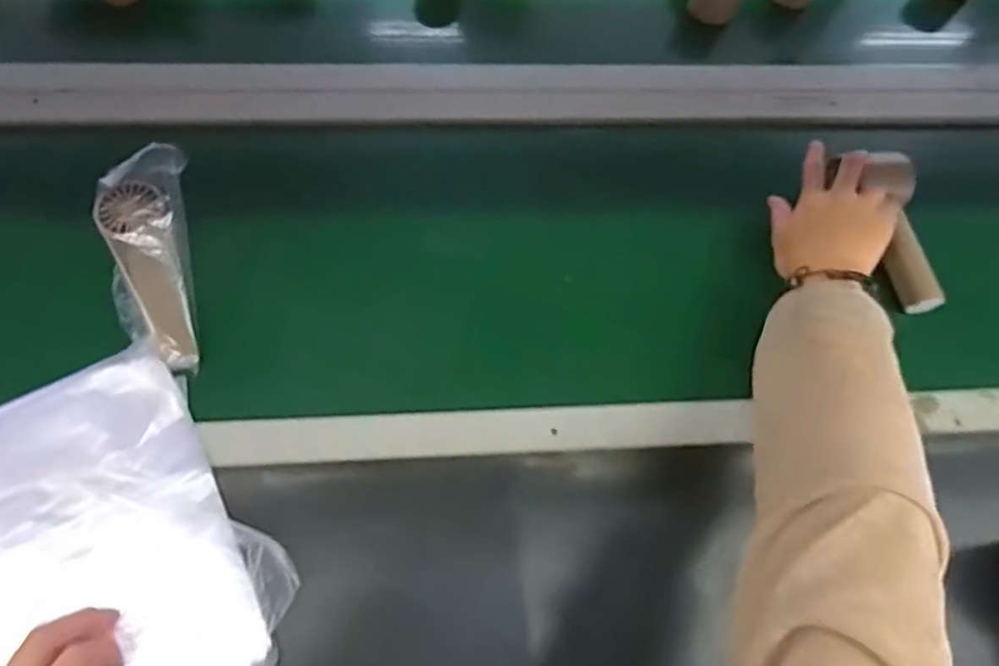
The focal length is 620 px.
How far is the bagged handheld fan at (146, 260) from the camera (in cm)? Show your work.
Opposite edges: (159, 143), (175, 375)
Real size ≈ 19.0 cm
Apparent size = √((175 - 159)² + (375 - 143)²) = 233 px
Depth = focal length × real size / apparent size = 620 × 19.0 / 233 = 50.6 cm
